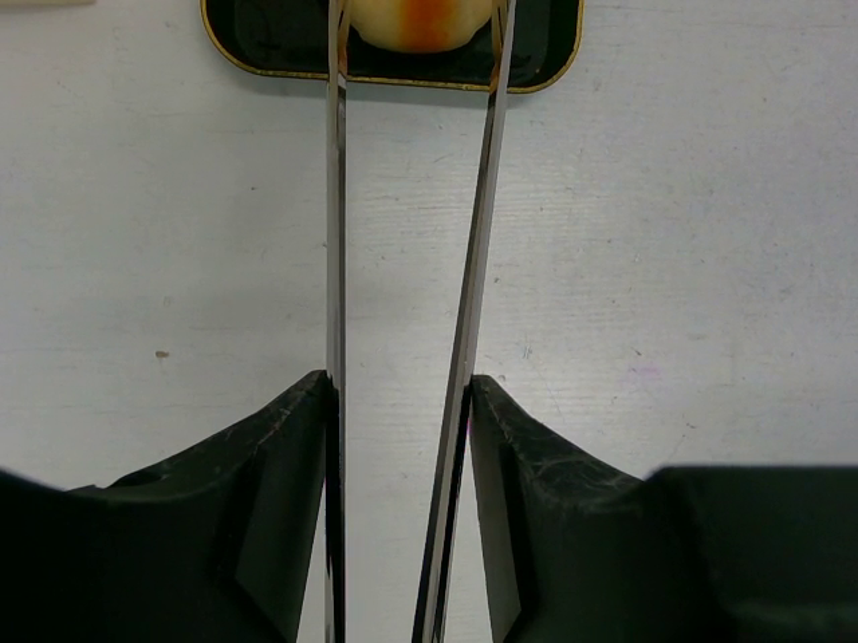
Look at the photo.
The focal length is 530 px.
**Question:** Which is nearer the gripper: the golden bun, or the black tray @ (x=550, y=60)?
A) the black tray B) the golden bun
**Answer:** B)

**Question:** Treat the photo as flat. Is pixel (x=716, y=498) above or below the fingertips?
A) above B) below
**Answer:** B)

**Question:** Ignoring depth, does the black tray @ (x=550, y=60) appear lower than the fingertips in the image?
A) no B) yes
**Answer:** A)

